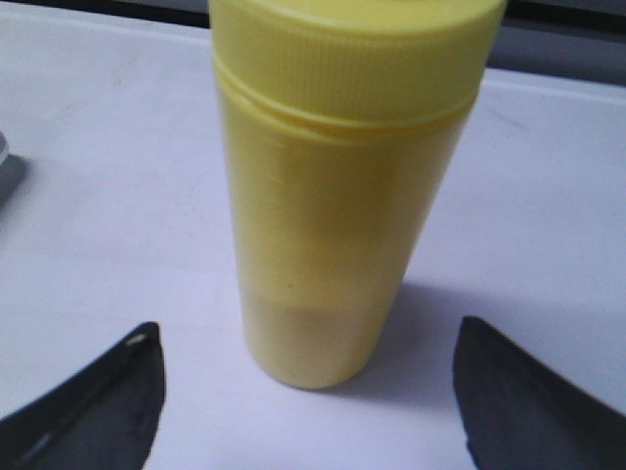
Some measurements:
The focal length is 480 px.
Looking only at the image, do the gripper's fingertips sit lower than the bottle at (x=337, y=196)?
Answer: yes
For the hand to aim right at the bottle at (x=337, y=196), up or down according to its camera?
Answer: up
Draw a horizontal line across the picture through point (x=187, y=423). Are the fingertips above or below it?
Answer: above
